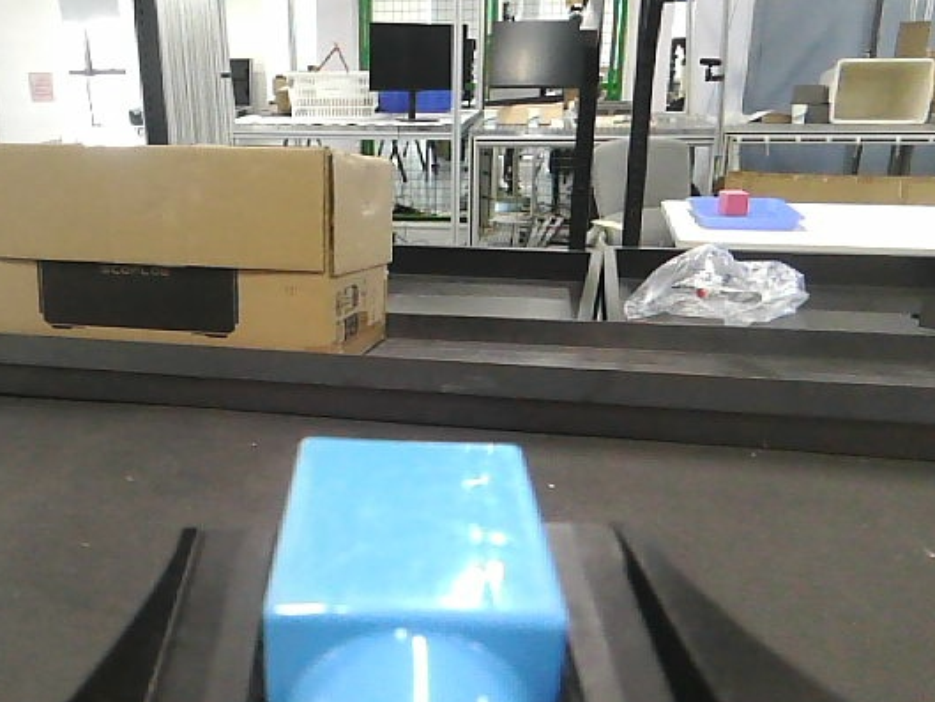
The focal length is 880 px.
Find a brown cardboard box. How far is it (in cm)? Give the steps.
Position in the image: (287, 227)
Edges: (163, 339), (169, 146)
Span in pixels = √((169 - 163)² + (339 - 146)²) = 193 px
Physical span ≈ 21.3 cm
Distance from the camera = focal length · physical span / span in pixels = 880 · 21.3 / 193 = 97.1 cm
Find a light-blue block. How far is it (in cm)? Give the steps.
Position in the image: (416, 621)
Edges: (264, 622), (566, 622)
Span in pixels = 566 - 264 = 302 px
Physical span ≈ 2.9 cm
Distance from the camera = focal length · physical span / span in pixels = 880 · 2.9 / 302 = 8.5 cm
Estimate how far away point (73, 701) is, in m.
0.08
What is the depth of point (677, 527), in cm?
73.2
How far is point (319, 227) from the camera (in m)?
0.92
